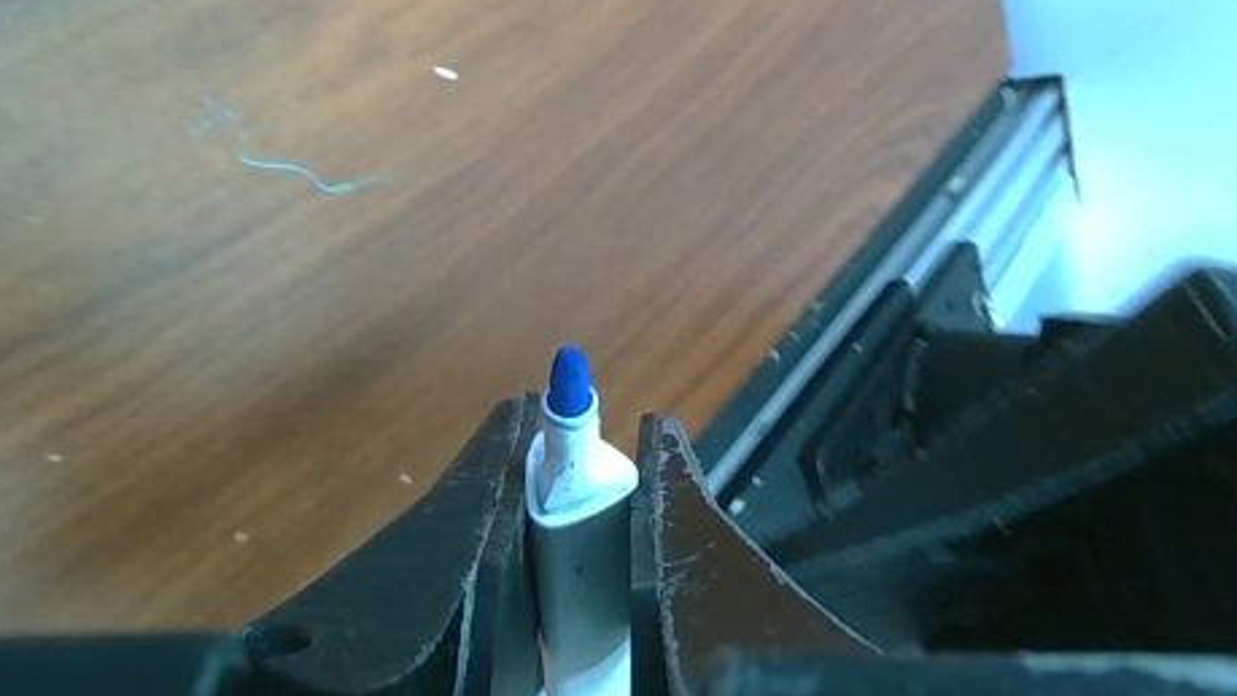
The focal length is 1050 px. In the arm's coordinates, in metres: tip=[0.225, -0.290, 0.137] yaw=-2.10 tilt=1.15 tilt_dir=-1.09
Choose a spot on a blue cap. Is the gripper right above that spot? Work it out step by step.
Blue cap: at (567, 387)
Where the gripper would land: (156, 380)
Gap right in the image ≈ -0.028 m (measured parallel to the ground, though from here the point appears right of the landing spot)
Gap up in the image ≈ 0.008 m
Image right, in the arm's axes = (cos(yaw), sin(yaw)) = (cos(-2.10), sin(-2.10)) = (-0.505, -0.863)
Image up, in the arm's axes = (-sin(yaw), cos(yaw)) = (0.863, -0.505)
Move = gap right × image right + gap up × image up = -0.028 × (-0.505, -0.863) + 0.008 × (0.863, -0.505) = (0.021, 0.020) m
Goal = tip + move = (0.225, -0.290) + (0.021, 0.020) = (0.246, -0.270) m
Length of the move = √(0.021² + 0.020²) = 0.029 m
Lined up (within 0.02 m)? 0.029 ≥ 0.02, so no
